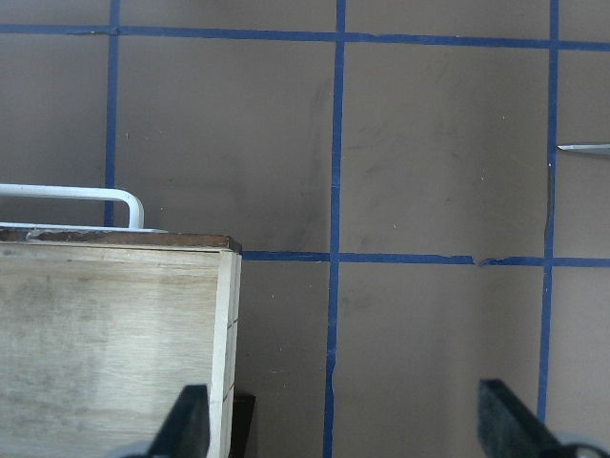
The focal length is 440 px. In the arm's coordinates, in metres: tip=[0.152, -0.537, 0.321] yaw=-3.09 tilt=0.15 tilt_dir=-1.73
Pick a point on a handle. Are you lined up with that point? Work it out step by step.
Handle: pixel (119, 195)
Where the gripper would land: (310, 292)
Offset right in the image ≈ -0.152 m
Offset up in the image ≈ 0.094 m
Image right, in the arm's axes = (cos(yaw), sin(yaw)) = (cos(-3.09), sin(-3.09)) = (-0.999, -0.052)
Image up, in the arm's axes = (-sin(yaw), cos(yaw)) = (0.052, -0.999)
Move = offset right × image right + offset up × image up = -0.152 × (-0.999, -0.052) + 0.094 × (0.052, -0.999) = (0.157, -0.086) m
Target = tip + move = (0.152, -0.537) + (0.157, -0.086) = (0.309, -0.623) m
Length of the move = √(0.157² + (-0.086)²) = 0.179 m
Lined up (within 0.02 m)? 0.179 ≥ 0.02, so no
